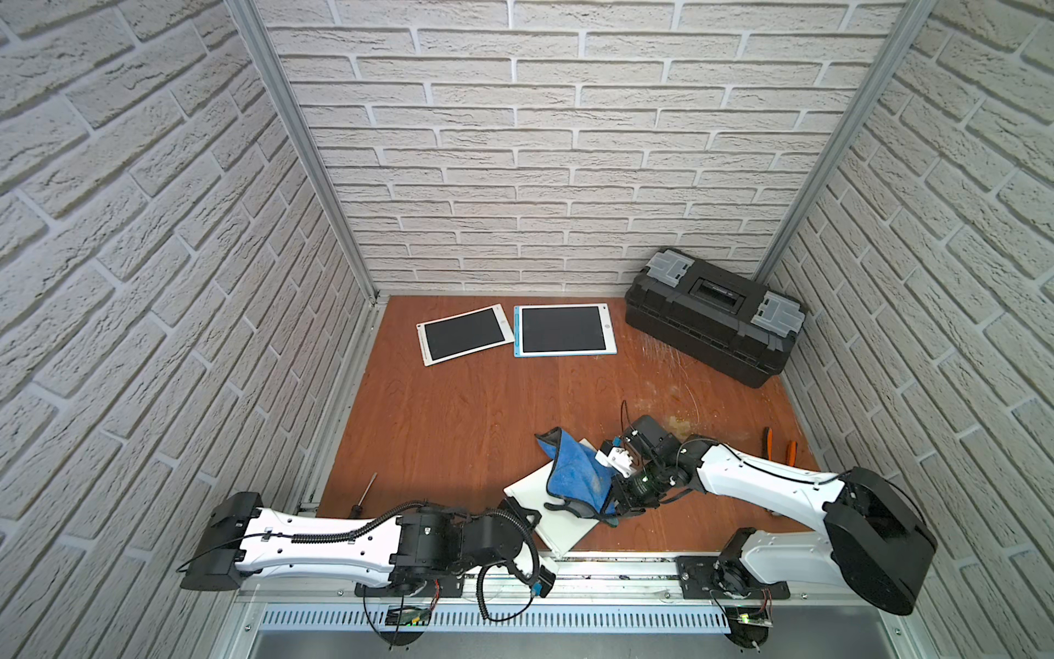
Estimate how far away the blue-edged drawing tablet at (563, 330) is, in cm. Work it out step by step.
Opposite edges: (512, 331), (614, 328)
Actual span ≈ 29.1 cm
Span in the image = √((614 - 512)² + (331 - 328)²) = 102 px
Focal length ≈ 400 px
Depth = focal length × actual span / span in the image = 400 × 29.1 / 102 = 114.1 cm
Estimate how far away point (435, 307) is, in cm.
119.7
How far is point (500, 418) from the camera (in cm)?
96.8
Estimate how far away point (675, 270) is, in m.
1.049
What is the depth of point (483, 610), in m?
0.576
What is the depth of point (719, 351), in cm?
97.7
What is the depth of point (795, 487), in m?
0.494
